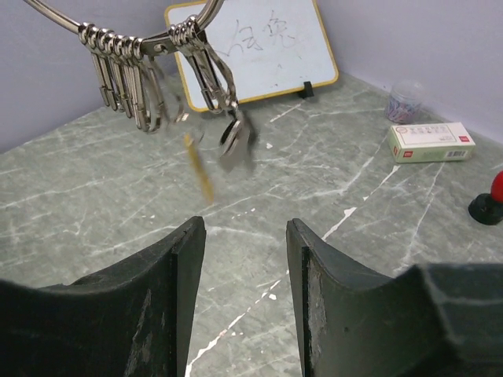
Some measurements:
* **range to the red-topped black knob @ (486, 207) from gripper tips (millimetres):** 399
